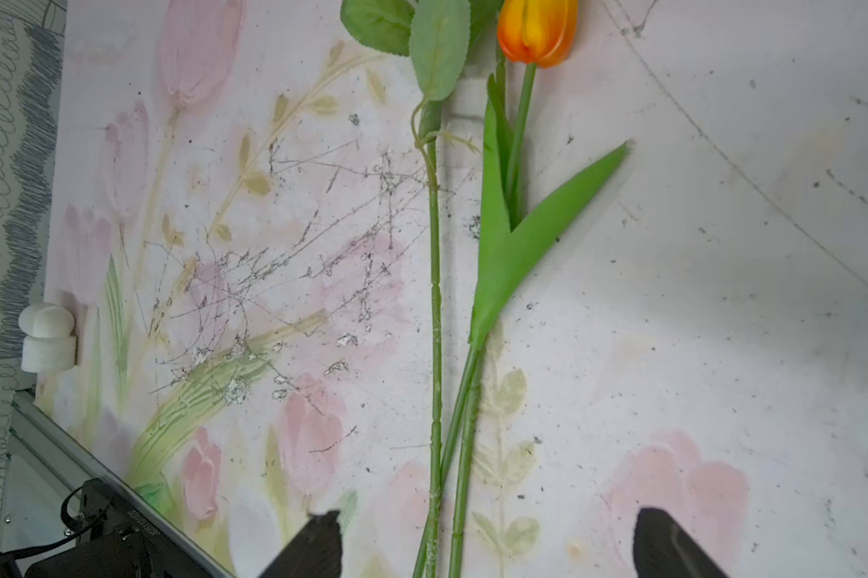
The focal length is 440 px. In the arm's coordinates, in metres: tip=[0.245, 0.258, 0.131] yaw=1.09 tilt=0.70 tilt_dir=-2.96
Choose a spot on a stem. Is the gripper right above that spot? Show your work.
Stem: pixel (473, 396)
Spot straight below the gripper: (606, 420)
Gap right in the image ≈ -0.066 m
Gap up in the image ≈ 0.006 m
Image right, in the arm's axes = (cos(yaw), sin(yaw)) = (cos(1.09), sin(1.09)) = (0.462, 0.887)
Image up, in the arm's axes = (-sin(yaw), cos(yaw)) = (-0.887, 0.462)
Move = gap right * image right + gap up * image up = -0.066 * (0.462, 0.887) + 0.006 * (-0.887, 0.462) = (-0.036, -0.056) m
Target = tip + move = (0.245, 0.258) + (-0.036, -0.056) = (0.209, 0.202) m
Distance to move = sqrt((-0.036)^2 + (-0.056)^2) = 0.067 m
Lined up (within 0.02 m)? 0.067 >= 0.02, so no
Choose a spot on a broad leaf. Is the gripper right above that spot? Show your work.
Broad leaf: pixel (378, 12)
Spot straight below the gripper: (606, 420)
Gap right in the image ≈ -0.106 m
Gap up in the image ≈ 0.192 m
Image right, in the arm's axes = (cos(yaw), sin(yaw)) = (cos(1.09), sin(1.09)) = (0.462, 0.887)
Image up, in the arm's axes = (-sin(yaw), cos(yaw)) = (-0.887, 0.462)
Move = gap right * image right + gap up * image up = -0.106 * (0.462, 0.887) + 0.192 * (-0.887, 0.462) = (-0.219, -0.005) m
Target = tip + move = (0.245, 0.258) + (-0.219, -0.005) = (0.026, 0.253) m
Distance to move = sqrt((-0.219)^2 + (-0.005)^2) = 0.219 m
Lined up (within 0.02 m)? 0.219 >= 0.02, so no
